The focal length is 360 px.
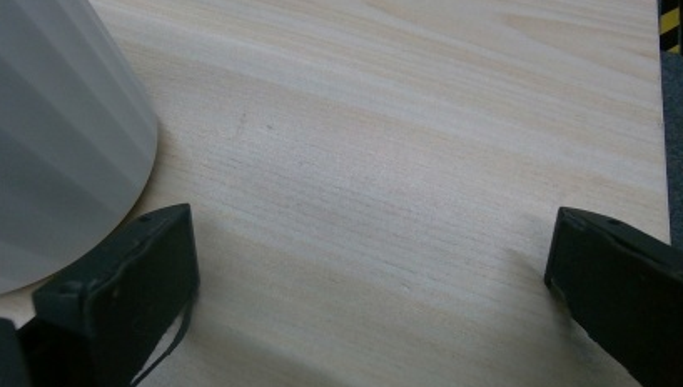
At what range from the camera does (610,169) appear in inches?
4.51

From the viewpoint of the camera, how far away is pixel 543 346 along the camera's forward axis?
0.304 ft

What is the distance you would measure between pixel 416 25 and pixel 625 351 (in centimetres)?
12.5

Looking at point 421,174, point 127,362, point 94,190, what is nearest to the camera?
point 127,362

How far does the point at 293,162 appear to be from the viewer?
0.116 m

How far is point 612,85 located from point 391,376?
0.125m

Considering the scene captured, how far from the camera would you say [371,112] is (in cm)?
12.5

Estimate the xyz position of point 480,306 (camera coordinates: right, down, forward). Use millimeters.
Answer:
(37, 30, 97)

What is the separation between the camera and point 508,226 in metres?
0.107

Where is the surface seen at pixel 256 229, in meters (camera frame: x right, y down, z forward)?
(-0.025, 0.011, 0.106)

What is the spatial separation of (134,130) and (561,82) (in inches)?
5.58

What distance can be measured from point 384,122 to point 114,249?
8.8 cm

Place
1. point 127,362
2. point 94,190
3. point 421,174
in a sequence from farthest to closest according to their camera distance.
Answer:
point 421,174 > point 94,190 > point 127,362

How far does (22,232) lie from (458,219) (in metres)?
0.108

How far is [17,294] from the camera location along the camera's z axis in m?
0.095

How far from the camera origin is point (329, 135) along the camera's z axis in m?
0.121

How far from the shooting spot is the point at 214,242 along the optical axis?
105 millimetres

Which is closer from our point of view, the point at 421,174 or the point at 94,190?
the point at 94,190

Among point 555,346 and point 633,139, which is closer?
point 555,346

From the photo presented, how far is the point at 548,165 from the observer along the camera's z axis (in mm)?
115

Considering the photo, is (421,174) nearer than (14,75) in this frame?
No

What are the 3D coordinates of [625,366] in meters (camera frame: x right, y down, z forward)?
(0.053, 0.032, 0.068)

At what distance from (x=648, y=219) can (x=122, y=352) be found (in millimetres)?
137
